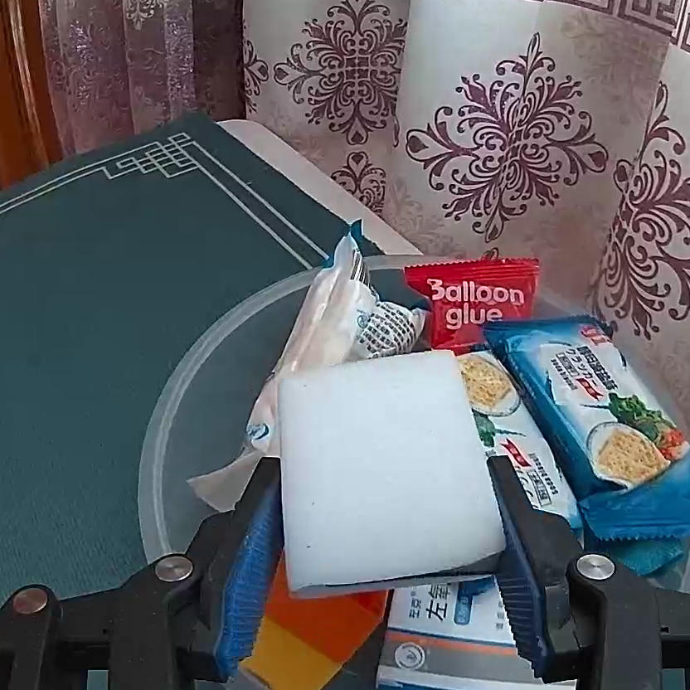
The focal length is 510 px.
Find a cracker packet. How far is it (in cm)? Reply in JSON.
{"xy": [631, 466], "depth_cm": 14.9}
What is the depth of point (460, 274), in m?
0.239
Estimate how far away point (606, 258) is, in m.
0.259
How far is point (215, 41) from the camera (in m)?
0.426
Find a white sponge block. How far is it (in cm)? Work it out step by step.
Location: (386, 481)
Opposite edges: (282, 487), (485, 458)
Span in the image = sqrt((485 - 282)**2 + (487 - 458)**2) = 205 px
Actual span ~ 4.4 cm
Depth = focal length * actual span / span in the image = 510 * 4.4 / 205 = 10.9 cm
